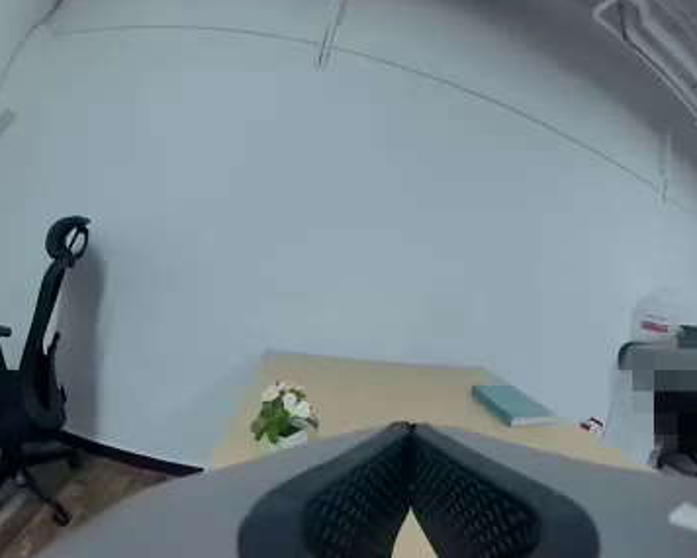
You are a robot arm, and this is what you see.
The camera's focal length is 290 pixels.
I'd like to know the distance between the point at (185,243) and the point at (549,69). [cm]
Roughly 211.4 centimeters.
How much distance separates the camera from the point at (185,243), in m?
The camera is 1.162 meters from the point at (185,243).
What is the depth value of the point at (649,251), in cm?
I'd estimate 142.2 centimeters.
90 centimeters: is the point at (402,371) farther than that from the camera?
Yes.
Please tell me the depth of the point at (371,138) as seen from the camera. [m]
1.210 meters from the camera.
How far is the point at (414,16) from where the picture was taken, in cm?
It's about 119.0 centimeters away.
